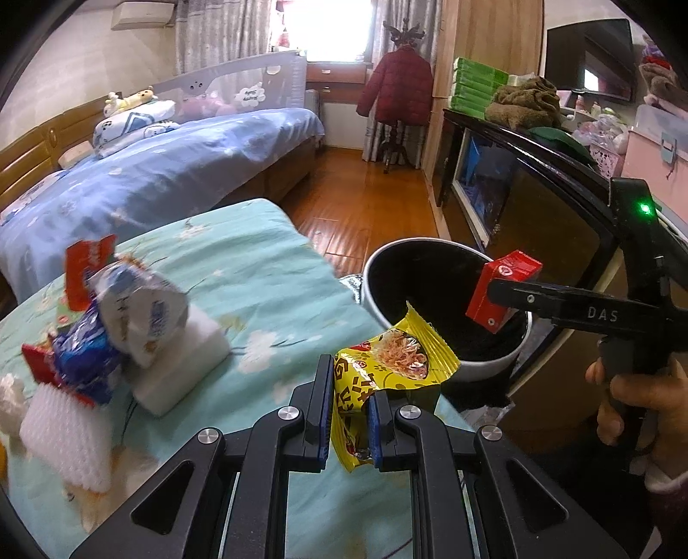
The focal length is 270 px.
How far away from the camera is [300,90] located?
4.250 feet

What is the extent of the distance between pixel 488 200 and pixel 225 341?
92.9 centimetres

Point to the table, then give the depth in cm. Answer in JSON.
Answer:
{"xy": [258, 275], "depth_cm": 21.7}

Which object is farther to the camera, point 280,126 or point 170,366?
point 280,126

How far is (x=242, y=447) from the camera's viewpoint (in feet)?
0.199

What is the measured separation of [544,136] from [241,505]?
0.983m

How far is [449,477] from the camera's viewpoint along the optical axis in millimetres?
47

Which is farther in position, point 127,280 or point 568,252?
point 568,252

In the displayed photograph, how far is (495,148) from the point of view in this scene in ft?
2.286

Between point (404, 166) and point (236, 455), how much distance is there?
2350mm

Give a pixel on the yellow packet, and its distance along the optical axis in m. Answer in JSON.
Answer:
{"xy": [387, 366], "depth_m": 0.102}

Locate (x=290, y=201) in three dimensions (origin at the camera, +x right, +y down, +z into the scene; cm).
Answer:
(-32.0, -51.4, 137.2)

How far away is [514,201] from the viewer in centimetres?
56.4

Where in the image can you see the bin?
[447, 314]

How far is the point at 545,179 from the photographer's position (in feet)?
1.360

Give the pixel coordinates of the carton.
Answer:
(485, 300)

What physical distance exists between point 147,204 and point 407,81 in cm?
186.8

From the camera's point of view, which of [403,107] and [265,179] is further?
[403,107]

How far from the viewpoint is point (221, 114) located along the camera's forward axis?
1423 mm

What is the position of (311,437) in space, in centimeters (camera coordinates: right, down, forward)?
(-1.0, 4.0, 6.6)

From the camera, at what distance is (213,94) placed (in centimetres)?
131.9
